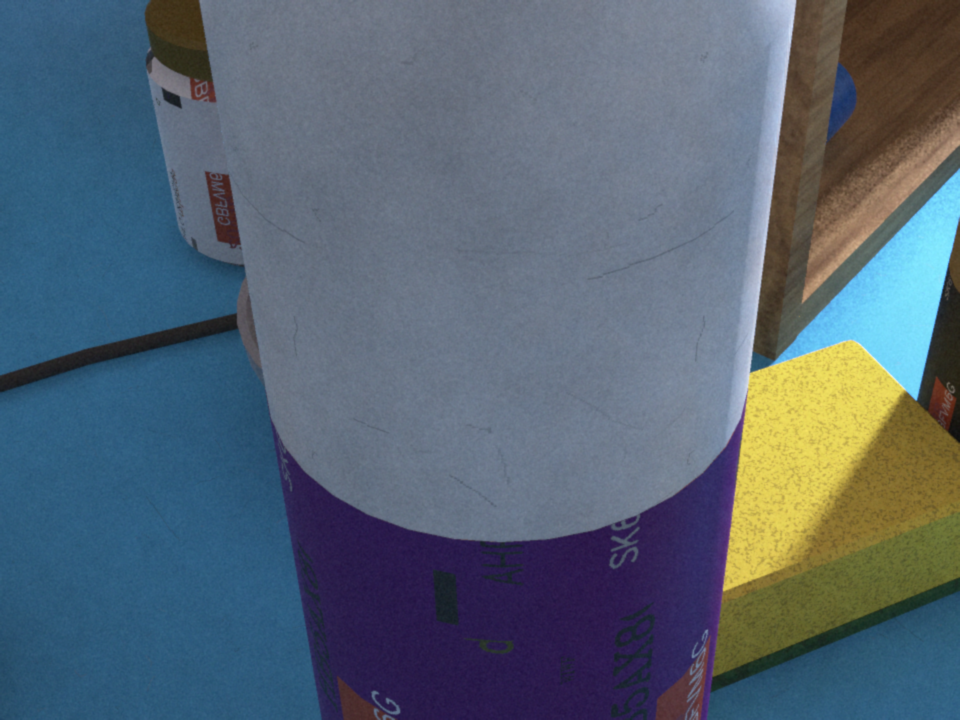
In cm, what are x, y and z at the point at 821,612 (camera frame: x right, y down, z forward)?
(9.3, 6.9, 39.4)

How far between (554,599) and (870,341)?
0.292 meters

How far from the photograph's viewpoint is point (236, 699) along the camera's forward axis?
1.310ft

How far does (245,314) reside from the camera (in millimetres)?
452

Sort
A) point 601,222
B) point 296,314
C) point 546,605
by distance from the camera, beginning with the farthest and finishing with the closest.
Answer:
point 546,605
point 296,314
point 601,222

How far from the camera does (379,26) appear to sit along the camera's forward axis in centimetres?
18.3

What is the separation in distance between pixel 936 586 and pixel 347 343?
258 mm

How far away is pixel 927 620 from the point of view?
16.25 inches

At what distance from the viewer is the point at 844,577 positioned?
15.26 inches

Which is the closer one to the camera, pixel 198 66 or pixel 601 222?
pixel 601 222

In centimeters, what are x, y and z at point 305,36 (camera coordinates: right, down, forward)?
(-2.3, -4.2, 18.8)

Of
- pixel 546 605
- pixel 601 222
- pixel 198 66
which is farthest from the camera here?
pixel 198 66

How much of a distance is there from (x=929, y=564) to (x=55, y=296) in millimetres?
322

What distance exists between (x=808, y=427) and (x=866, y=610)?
0.175 ft

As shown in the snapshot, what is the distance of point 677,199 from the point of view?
199 millimetres

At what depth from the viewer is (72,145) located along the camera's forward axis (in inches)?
24.20

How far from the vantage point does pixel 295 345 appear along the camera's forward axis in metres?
0.226

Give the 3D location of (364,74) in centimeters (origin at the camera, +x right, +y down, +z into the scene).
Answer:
(-1.5, -3.6, 18.5)

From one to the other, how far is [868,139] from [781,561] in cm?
25.2

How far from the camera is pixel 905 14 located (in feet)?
2.130

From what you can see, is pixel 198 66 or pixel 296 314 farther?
pixel 198 66

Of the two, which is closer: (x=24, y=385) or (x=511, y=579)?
(x=511, y=579)

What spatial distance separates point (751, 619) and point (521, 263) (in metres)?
0.212
